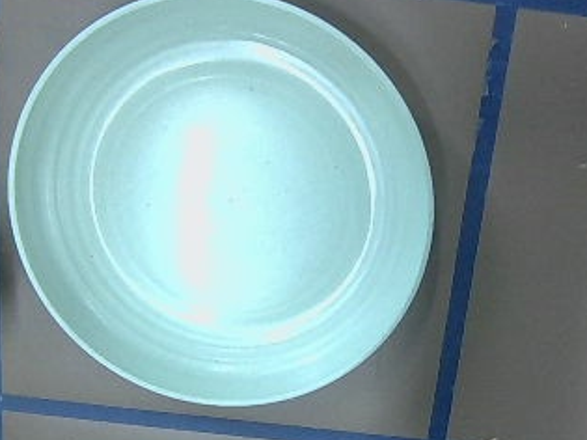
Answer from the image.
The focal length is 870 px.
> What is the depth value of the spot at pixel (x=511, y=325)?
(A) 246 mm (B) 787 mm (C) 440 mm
(C)
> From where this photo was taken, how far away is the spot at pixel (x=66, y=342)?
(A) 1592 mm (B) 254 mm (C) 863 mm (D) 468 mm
(D)
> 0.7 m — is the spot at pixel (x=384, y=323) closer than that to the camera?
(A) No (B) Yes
(B)
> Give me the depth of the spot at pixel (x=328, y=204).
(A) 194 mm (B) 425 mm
(B)
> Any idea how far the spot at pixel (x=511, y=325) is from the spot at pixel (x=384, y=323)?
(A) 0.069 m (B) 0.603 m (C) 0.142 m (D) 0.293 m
(A)
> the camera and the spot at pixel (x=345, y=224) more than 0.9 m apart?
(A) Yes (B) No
(B)
